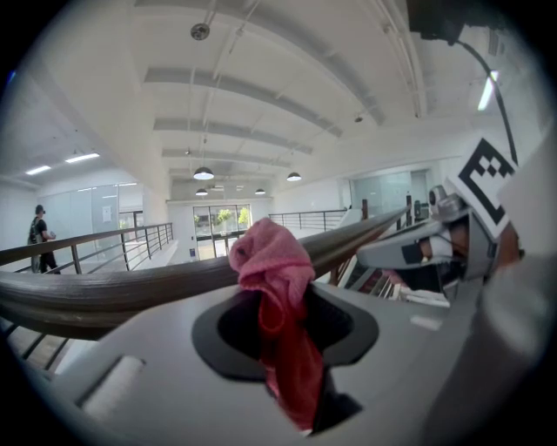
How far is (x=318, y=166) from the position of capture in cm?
509.8

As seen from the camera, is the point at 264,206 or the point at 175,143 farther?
the point at 264,206

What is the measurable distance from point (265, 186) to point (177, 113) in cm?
542.3

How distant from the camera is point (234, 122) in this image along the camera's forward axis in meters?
3.110

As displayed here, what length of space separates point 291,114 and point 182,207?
6.510 m

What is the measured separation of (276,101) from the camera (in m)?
2.454

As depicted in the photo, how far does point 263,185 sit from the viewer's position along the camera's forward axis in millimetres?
7247

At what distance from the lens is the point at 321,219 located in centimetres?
539.9

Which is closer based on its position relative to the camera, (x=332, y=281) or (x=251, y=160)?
(x=332, y=281)

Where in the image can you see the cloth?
(271, 261)

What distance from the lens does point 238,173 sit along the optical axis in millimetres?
6131

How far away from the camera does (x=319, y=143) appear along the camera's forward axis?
4688 mm

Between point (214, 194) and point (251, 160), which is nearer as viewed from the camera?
point (251, 160)

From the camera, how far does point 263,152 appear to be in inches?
198.64

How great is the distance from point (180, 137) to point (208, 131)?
3.354 feet

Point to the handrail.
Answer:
[130,291]

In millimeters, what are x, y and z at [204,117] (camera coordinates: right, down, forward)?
(-1900, -2506, 2566)

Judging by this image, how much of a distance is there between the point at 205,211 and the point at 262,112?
5717 mm

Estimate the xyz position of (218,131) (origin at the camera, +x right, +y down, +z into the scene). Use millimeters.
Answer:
(-1759, -2412, 3127)
